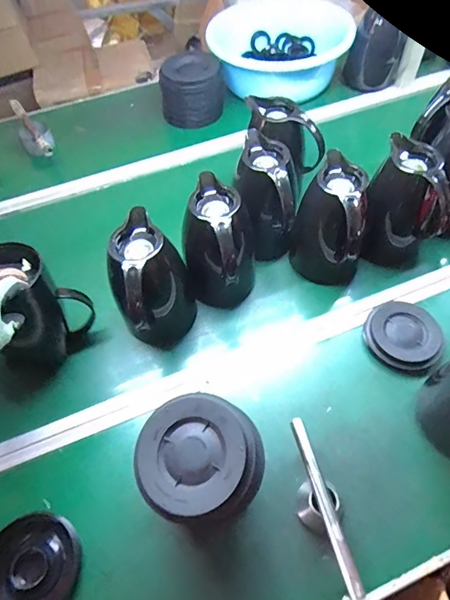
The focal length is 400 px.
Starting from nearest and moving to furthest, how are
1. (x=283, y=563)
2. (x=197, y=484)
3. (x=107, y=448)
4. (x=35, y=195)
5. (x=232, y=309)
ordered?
(x=197, y=484) → (x=283, y=563) → (x=107, y=448) → (x=232, y=309) → (x=35, y=195)

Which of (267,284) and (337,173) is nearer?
(337,173)

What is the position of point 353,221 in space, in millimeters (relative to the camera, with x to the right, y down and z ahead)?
(188, -115, 581)

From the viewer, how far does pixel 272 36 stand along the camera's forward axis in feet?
3.658

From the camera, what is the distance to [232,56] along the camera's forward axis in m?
1.100

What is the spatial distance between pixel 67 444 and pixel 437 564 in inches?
20.77

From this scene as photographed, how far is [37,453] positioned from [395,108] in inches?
43.06

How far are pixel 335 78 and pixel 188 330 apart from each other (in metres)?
0.848

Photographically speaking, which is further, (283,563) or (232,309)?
(232,309)

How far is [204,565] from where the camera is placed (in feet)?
1.747

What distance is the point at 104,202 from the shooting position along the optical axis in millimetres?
906

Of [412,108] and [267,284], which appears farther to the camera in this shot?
[412,108]

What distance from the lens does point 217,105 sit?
1.009m

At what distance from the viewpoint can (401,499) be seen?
0.561 meters

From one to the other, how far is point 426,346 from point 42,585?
63.2 cm

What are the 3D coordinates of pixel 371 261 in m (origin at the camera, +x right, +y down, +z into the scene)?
(0.273, -0.072, 0.739)

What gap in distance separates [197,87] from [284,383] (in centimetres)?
72.1

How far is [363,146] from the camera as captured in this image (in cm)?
103.5

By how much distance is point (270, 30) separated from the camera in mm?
1108

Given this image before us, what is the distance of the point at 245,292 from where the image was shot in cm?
71.9

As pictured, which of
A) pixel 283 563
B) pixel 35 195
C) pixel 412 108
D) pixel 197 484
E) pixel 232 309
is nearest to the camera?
pixel 197 484

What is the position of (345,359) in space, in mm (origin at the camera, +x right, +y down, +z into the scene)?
(202, 99, 667)

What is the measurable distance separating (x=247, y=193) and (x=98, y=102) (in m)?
0.610
